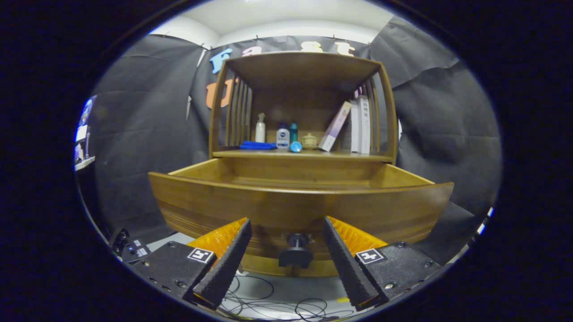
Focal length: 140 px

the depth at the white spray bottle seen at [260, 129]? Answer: 66.4 centimetres
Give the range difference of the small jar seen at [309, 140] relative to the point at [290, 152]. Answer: 20.3 centimetres
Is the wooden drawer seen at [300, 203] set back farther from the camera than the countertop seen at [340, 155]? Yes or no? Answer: No
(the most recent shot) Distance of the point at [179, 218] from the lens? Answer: 16.8 centimetres
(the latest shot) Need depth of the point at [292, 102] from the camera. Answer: 67.8 centimetres
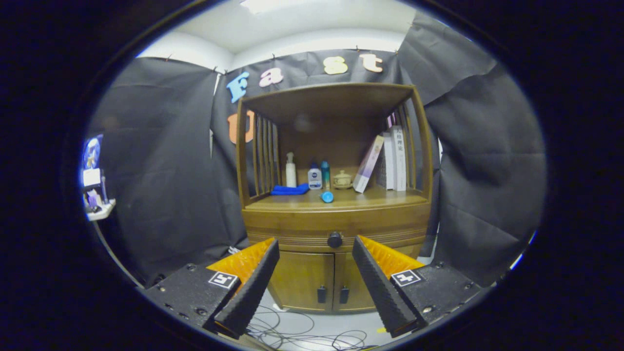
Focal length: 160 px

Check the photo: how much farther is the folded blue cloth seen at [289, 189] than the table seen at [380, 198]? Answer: 16.2 centimetres
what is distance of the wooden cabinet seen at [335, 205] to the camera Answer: 42.0 centimetres
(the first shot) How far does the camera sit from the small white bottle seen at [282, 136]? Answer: 66.7 centimetres
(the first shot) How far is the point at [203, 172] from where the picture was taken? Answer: 31.3 centimetres
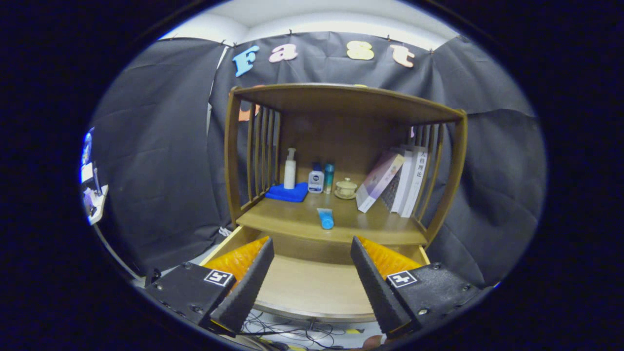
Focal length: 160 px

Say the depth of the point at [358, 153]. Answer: 61.7 centimetres
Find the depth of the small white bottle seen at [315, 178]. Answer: 62.6 centimetres
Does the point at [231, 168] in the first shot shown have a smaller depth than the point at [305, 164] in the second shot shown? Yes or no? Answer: Yes
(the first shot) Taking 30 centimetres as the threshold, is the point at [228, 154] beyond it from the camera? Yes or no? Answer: Yes
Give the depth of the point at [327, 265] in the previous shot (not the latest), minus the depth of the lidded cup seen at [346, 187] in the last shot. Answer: -18.5 centimetres
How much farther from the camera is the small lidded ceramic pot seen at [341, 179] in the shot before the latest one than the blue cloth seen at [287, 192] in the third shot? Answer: 8.8 centimetres
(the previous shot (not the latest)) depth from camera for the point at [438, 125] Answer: 75.4 centimetres
